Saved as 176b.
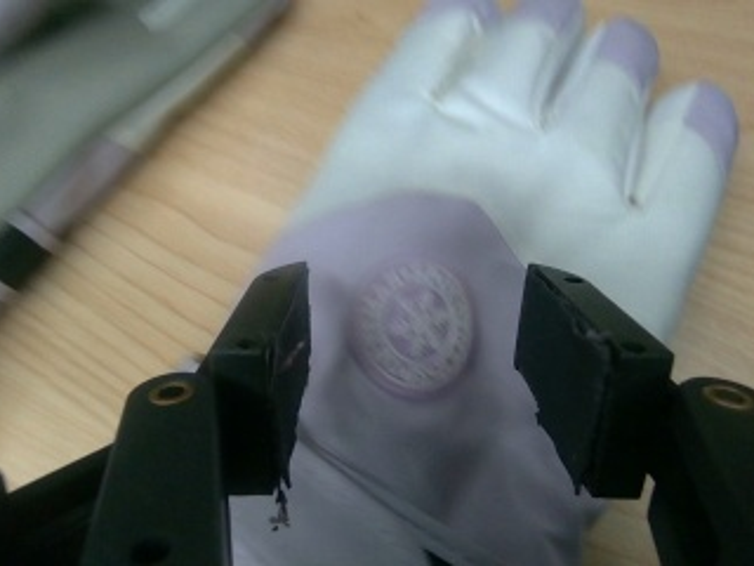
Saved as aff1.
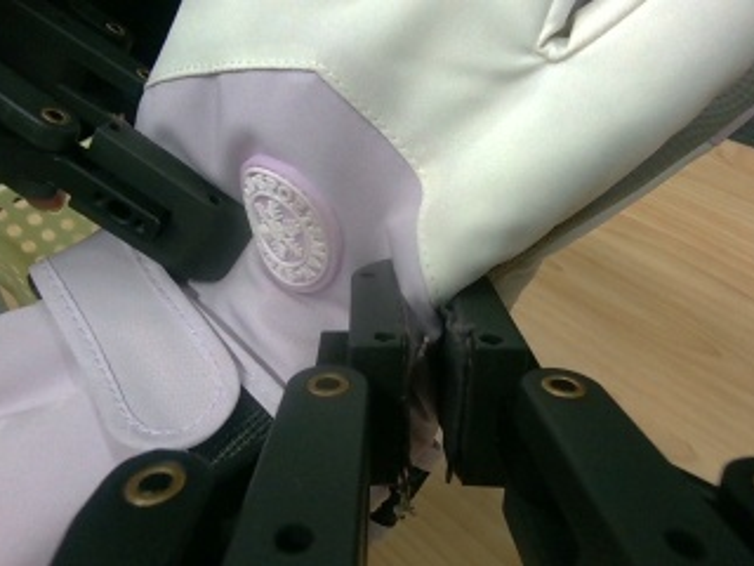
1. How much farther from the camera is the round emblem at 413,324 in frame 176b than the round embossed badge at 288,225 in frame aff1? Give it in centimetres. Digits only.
3.2
